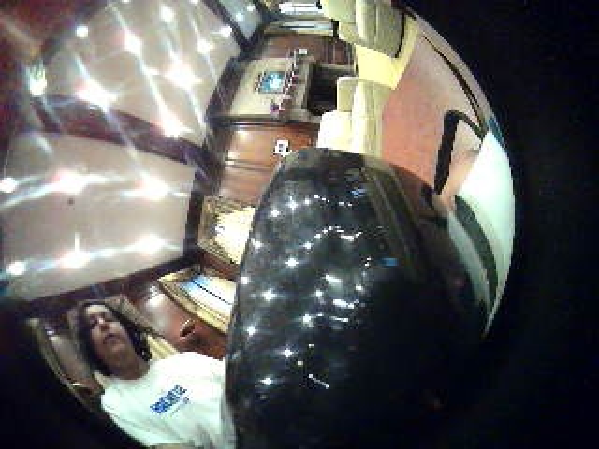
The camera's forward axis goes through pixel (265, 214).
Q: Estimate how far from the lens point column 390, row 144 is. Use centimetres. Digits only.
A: 48.2
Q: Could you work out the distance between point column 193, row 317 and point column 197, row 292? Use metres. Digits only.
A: 0.759
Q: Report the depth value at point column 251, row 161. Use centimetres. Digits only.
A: 358.7
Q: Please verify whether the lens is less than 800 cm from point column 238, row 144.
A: yes
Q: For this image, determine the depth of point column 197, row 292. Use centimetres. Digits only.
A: 334.0
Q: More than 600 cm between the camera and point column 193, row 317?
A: no
